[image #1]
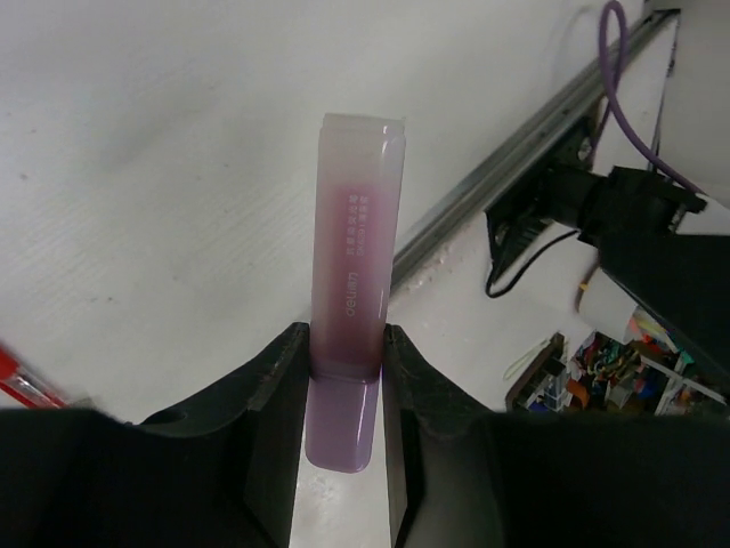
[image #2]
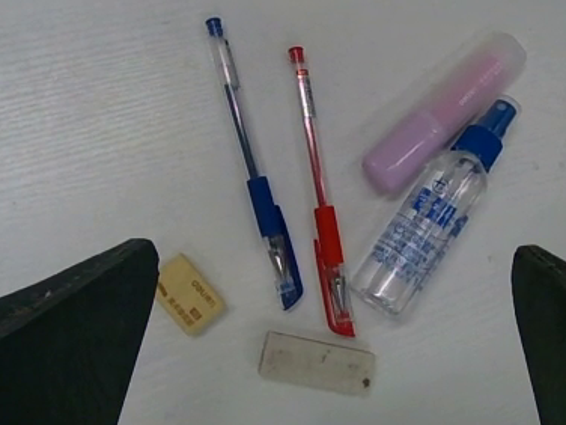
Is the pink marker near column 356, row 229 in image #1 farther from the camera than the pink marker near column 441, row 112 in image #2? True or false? false
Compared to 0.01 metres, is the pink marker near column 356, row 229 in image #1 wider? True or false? true
